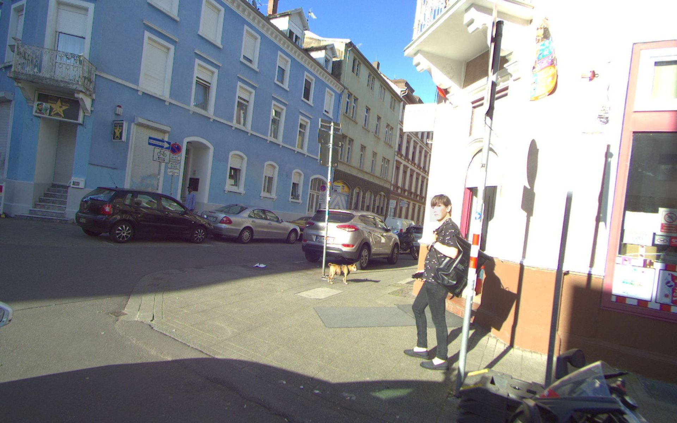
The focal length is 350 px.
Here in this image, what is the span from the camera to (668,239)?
3.89 m

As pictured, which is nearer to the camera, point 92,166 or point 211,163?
point 92,166

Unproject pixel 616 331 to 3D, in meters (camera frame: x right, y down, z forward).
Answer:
(3.19, 1.23, 4.01)

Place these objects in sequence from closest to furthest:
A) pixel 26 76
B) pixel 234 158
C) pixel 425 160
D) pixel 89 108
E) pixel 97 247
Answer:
pixel 97 247 < pixel 26 76 < pixel 89 108 < pixel 234 158 < pixel 425 160

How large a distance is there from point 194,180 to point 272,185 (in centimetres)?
509

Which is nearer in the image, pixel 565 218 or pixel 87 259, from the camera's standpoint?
pixel 565 218

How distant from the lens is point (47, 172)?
492 inches

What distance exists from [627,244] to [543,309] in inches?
46.5

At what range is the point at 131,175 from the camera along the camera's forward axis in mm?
13488

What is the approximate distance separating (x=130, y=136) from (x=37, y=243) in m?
6.34

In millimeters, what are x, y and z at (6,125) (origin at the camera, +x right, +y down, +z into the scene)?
(-11707, -3223, 12199)

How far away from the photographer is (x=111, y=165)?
42.2 ft

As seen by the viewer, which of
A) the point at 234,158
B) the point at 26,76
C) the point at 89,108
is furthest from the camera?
the point at 234,158

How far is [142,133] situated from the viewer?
13.7 meters

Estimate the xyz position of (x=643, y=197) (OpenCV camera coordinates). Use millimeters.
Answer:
(8083, -600, 9259)

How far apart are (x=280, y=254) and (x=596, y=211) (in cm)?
898

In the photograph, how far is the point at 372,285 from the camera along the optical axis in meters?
7.65

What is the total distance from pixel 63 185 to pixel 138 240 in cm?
522

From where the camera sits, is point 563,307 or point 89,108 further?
point 89,108

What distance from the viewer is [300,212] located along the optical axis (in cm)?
2373

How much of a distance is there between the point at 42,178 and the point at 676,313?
16645 mm

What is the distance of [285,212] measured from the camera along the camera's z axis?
73.0ft

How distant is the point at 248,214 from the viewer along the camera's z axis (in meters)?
13.5
